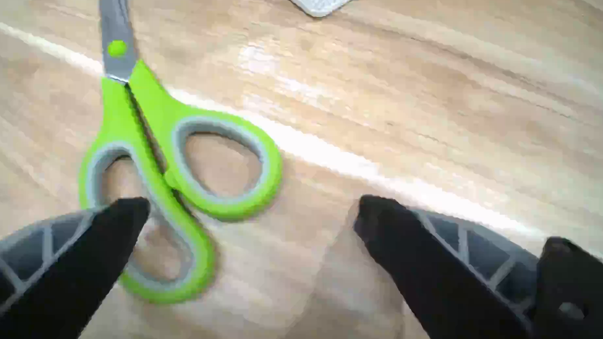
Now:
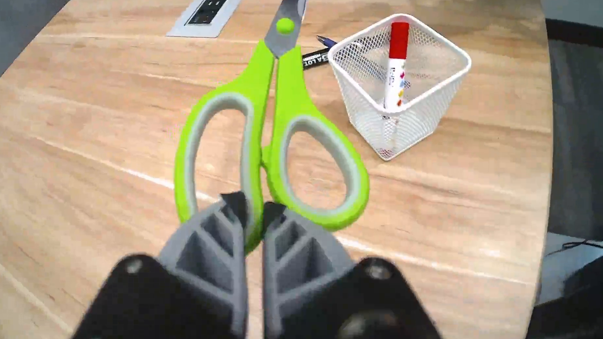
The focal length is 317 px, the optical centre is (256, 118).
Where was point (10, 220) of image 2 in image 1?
out of view
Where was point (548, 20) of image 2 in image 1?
out of view
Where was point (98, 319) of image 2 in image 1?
on the gripper
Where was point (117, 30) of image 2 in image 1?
out of view
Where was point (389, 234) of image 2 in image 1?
[399, 140]
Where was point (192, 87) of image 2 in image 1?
out of view
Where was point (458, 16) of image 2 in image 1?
out of view
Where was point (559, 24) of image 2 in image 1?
out of view
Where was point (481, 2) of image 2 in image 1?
out of view
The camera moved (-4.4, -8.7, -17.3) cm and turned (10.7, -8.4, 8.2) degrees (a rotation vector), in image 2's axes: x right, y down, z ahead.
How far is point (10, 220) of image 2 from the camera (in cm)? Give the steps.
Match in image 1: out of view, so can't triangulate
Estimated depth: about 43.0 cm
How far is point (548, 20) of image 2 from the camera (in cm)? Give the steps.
Match in image 1: out of view, so can't triangulate
Estimated depth: about 116.0 cm
